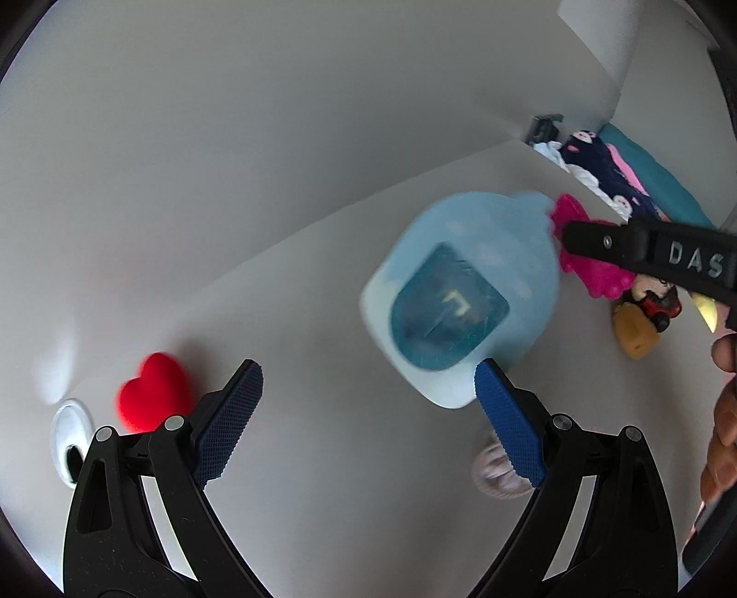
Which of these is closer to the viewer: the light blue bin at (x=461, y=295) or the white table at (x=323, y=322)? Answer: The light blue bin.
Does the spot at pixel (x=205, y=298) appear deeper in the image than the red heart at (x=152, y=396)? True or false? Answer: True.
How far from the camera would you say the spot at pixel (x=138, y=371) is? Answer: 12.3 centimetres.
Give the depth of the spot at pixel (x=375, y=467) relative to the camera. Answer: 11.4 centimetres.
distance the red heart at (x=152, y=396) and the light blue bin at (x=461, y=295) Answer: 15.0 centimetres.
